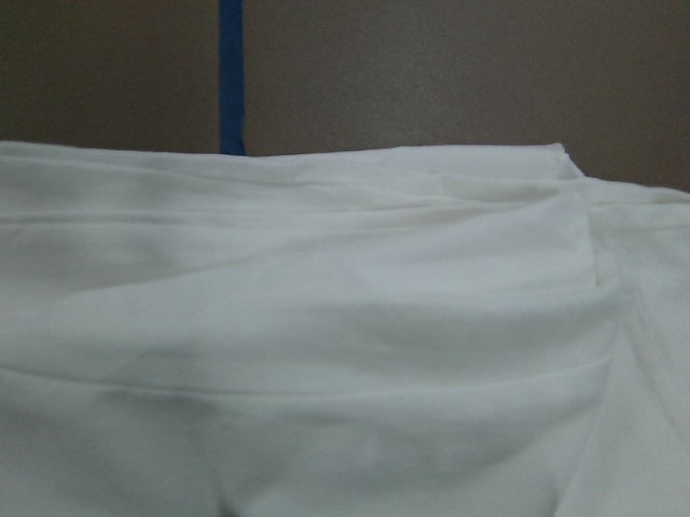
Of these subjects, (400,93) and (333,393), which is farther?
(400,93)

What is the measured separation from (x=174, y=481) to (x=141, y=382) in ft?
0.107

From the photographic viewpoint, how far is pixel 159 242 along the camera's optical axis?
0.179 m

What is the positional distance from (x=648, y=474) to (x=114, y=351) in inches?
7.45

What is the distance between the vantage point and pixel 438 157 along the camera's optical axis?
207 millimetres

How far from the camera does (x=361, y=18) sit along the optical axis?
0.225m

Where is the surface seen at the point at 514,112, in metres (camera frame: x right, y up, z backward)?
(0.074, 0.064, -0.220)

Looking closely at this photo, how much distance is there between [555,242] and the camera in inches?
7.90

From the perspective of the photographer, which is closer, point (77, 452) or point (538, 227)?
point (77, 452)

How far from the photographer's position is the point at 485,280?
18.6 cm

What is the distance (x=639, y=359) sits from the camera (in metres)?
0.191

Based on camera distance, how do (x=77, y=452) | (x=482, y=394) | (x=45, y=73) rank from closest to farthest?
1. (x=77, y=452)
2. (x=482, y=394)
3. (x=45, y=73)

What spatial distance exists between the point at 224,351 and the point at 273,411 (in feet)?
0.084

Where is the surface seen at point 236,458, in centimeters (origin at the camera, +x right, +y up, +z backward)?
(-3.5, -6.5, -16.0)

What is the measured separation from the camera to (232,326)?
0.167m

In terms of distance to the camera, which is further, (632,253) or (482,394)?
(632,253)

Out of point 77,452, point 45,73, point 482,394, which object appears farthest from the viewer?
point 45,73

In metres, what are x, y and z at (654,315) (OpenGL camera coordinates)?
(0.123, -0.023, -0.198)

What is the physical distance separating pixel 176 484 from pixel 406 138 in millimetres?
153

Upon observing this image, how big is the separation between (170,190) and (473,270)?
0.385 ft

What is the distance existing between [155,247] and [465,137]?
13.2cm

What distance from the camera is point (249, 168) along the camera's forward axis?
0.635ft

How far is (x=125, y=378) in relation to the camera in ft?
0.526
